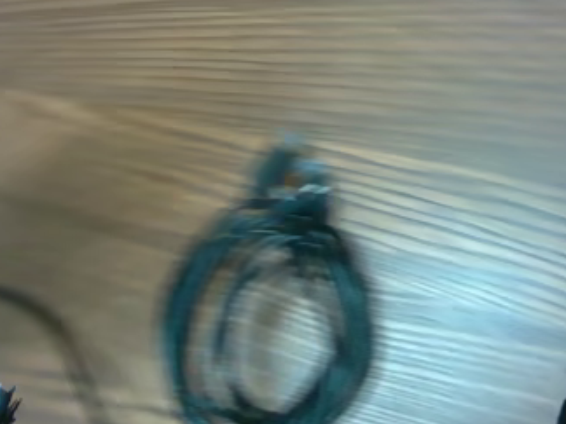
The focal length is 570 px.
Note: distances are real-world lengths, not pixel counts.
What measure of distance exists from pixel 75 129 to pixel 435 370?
27.5 centimetres

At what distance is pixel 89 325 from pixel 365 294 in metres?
0.165

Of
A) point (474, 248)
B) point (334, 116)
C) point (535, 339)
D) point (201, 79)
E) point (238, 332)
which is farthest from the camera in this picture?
point (201, 79)

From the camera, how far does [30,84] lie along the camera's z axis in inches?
16.05

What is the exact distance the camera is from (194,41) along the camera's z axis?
1.246 feet

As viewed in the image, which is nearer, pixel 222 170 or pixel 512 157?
pixel 512 157

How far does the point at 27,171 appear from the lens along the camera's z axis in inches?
15.15

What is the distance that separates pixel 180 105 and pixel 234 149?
0.171 feet

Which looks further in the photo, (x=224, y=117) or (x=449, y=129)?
(x=224, y=117)

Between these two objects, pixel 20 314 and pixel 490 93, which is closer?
pixel 490 93

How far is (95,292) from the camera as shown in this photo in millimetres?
343

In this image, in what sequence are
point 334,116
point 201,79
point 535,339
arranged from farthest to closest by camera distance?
point 201,79 → point 334,116 → point 535,339

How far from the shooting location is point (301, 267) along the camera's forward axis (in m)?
0.312

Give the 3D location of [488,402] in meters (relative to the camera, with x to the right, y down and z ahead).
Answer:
(0.098, 0.091, 0.268)

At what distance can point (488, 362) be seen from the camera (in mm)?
273

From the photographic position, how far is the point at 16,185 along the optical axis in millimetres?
384

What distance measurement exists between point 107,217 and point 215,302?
0.094 meters

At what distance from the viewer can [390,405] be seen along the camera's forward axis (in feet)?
0.916

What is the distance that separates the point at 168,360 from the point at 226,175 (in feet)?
0.369

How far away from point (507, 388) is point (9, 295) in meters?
0.297

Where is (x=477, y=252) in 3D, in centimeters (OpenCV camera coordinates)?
(10.0, 2.1, 29.0)

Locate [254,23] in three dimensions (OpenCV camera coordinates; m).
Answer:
(-0.019, -0.123, 0.370)

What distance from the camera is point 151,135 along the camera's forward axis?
36.6cm
